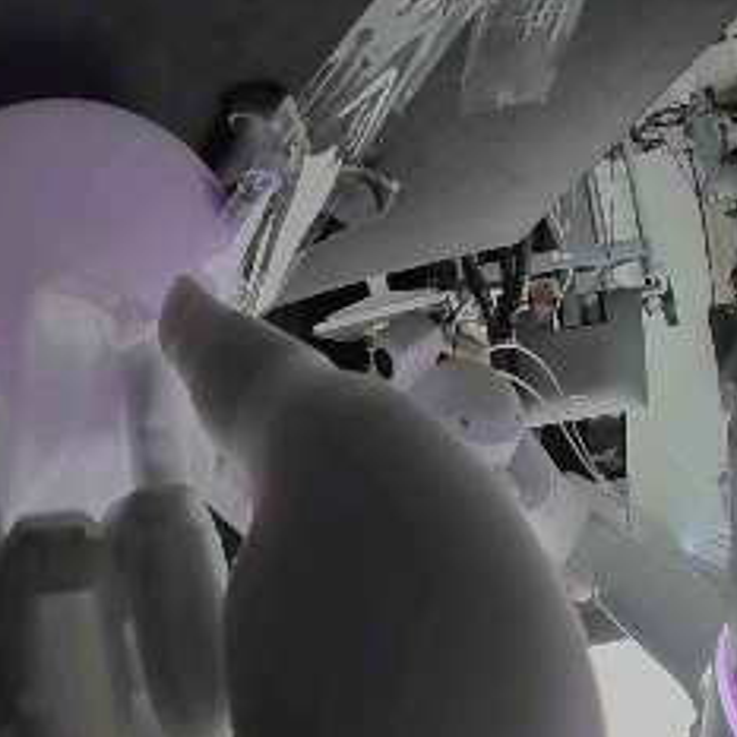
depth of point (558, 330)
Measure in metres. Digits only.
1.385

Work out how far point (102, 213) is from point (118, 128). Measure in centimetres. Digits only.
2.8

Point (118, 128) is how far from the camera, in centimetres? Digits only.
11.8

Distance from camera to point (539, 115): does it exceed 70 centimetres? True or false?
false

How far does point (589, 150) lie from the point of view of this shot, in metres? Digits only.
0.360

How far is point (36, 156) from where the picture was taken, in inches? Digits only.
3.9

